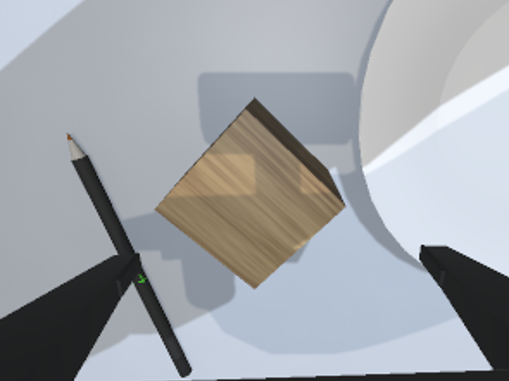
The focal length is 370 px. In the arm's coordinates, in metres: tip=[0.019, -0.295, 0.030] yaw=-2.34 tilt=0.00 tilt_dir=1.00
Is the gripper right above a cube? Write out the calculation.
Cube: at (254, 197)
Going straight down, the gripper lands at: (280, 229)
Error right in the picture ≈ -0.008 m
Error up in the picture ≈ 0.013 m
Picture right, in the arm's axes = (cos(yaw), sin(yaw)) = (cos(-2.34), sin(-2.34)) = (-0.696, -0.718)
Picture up, in the arm's axes = (-sin(yaw), cos(yaw)) = (0.718, -0.696)
Move = error right × picture right + error up × picture up = -0.008 × (-0.696, -0.718) + 0.013 × (0.718, -0.696) = (0.015, -0.003) m
New position = tip + move = (0.019, -0.295) + (0.015, -0.003) = (0.034, -0.298) m
Distance to move = √(0.015² + (-0.003)²) = 0.015 m
Lined up (within 0.02 m)? 0.015 < 0.02, so yes
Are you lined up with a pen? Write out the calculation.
Pen: at (126, 249)
Going straight down, the gripper lands at: (280, 229)
Error right in the picture ≈ -0.075 m
Error up in the picture ≈ -0.026 m
Picture right, in the arm's axes = (cos(yaw), sin(yaw)) = (cos(-2.34), sin(-2.34)) = (-0.696, -0.718)
Picture up, in the arm's axes = (-sin(yaw), cos(yaw)) = (0.718, -0.696)
Move = error right × picture right + error up × picture up = -0.075 × (-0.696, -0.718) + (-0.026) × (0.718, -0.696) = (0.034, 0.072) m
New position = tip + move = (0.019, -0.295) + (0.034, 0.072) = (0.053, -0.223) m
Distance to move = √(0.034² + 0.072²) = 0.080 m
Lined up (within 0.02 m)? 0.080 ≥ 0.02, so no
